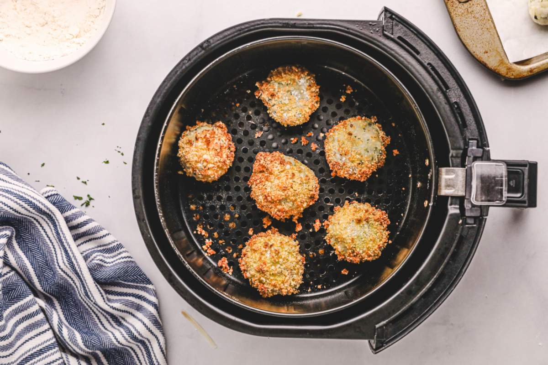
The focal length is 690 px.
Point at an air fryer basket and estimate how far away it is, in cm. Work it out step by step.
Position in the image: (381, 93)
Edges: (132, 172), (534, 183)
Size in pixels = sqrt((534 - 132)**2 + (183 - 172)**2) = 402 px
Real size ~ 29.9 cm
Depth = focal length * real size / size in pixels = 690 * 29.9 / 402 = 51.3 cm
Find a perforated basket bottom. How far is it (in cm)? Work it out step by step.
Position in the image: (331, 188)
Edges: (178, 175), (410, 183)
Size in pixels = sqrt((410 - 178)**2 + (183 - 175)**2) = 232 px
Real size ~ 18.4 cm
Depth = focal length * real size / size in pixels = 690 * 18.4 / 232 = 54.7 cm
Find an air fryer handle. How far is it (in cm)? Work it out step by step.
Position in the image: (521, 184)
Edges: (520, 161), (521, 207)
Size in pixels = sqrt((521 - 520)**2 + (207 - 161)**2) = 46 px
Real size ~ 3.1 cm
Depth = focal length * real size / size in pixels = 690 * 3.1 / 46 = 46.5 cm
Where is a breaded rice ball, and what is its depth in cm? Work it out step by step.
Position in the image: (282, 185)
Edges: (254, 163), (308, 206)
Size in pixels = sqrt((308 - 254)**2 + (206 - 163)**2) = 69 px
Real size ~ 5.3 cm
Depth = focal length * real size / size in pixels = 690 * 5.3 / 69 = 53.0 cm
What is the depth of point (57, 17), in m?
0.55
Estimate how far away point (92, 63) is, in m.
0.57
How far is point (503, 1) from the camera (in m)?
0.55
